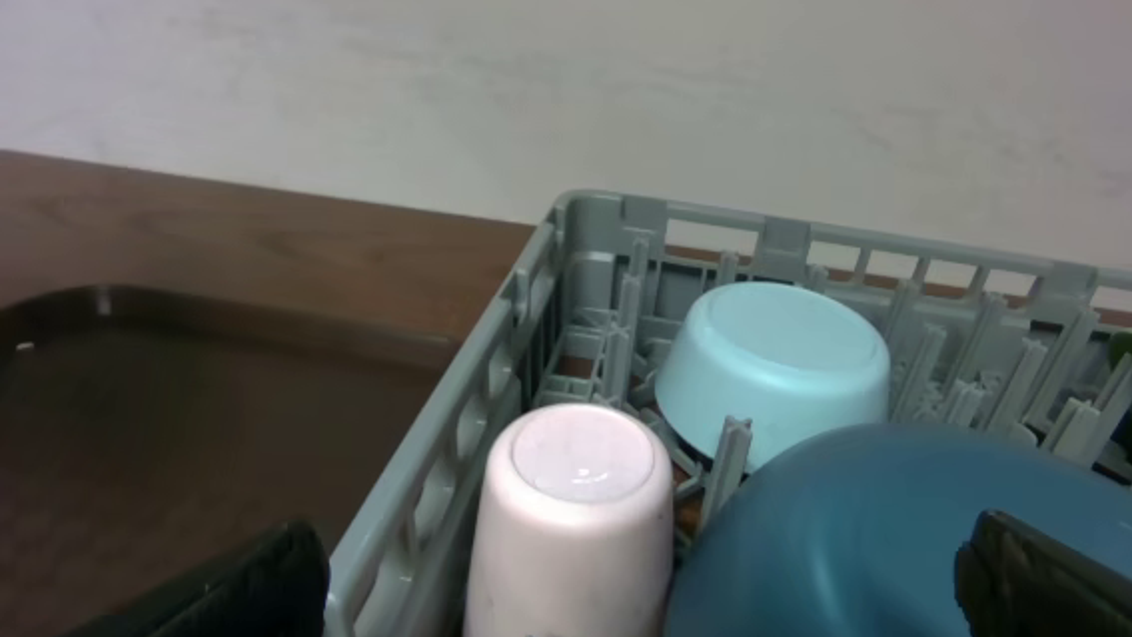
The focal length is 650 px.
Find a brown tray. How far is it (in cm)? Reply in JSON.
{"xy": [206, 416], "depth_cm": 34.2}
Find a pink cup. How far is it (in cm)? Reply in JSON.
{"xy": [573, 532], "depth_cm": 18.0}
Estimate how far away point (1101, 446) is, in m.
0.35
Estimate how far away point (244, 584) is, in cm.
7.6
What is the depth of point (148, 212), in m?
0.55
